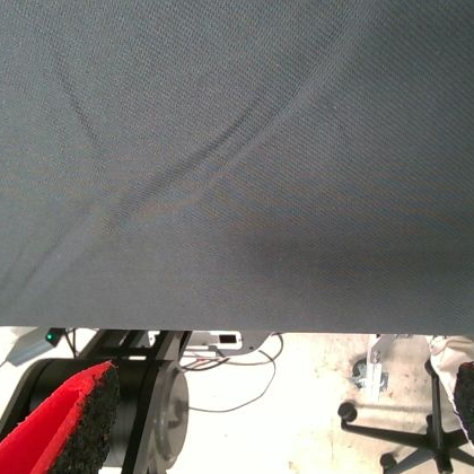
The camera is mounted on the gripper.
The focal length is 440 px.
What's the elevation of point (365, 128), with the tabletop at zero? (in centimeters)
approximately 0.0 cm
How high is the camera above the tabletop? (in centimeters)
approximately 12.9 cm
